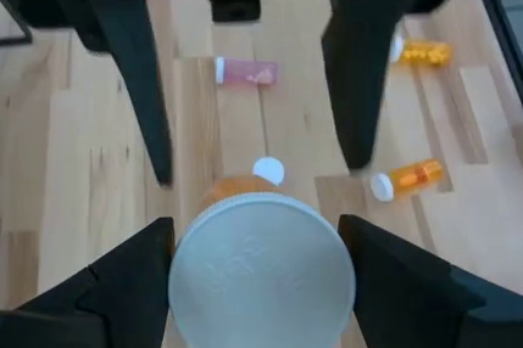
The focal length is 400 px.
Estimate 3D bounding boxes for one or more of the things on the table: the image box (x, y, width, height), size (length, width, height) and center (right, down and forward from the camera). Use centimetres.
1. pink bottle: [215, 57, 63, 28]; [6.6, 2.2, 1.8]; [-1.6, -11.0, 41.9] cm

